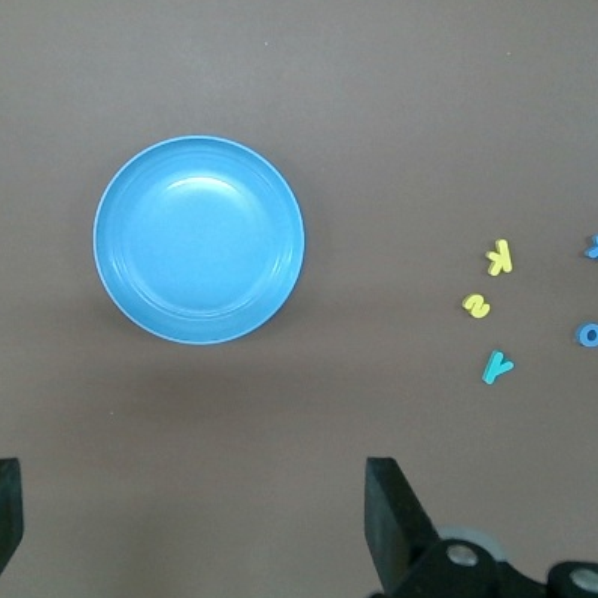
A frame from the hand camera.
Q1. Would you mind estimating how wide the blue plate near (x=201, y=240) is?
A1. 19.8 cm

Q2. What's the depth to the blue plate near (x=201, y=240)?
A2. 56.5 cm

